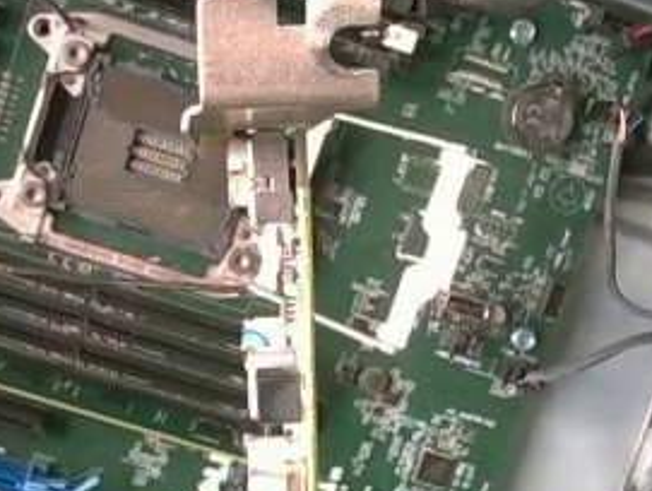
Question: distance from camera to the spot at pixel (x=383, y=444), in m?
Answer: ~0.326 meters

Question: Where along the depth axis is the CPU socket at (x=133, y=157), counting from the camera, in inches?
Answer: ~11.8 inches

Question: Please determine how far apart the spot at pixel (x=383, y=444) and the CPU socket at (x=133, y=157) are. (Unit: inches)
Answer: ~5.1 inches

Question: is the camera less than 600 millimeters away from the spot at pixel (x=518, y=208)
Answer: yes

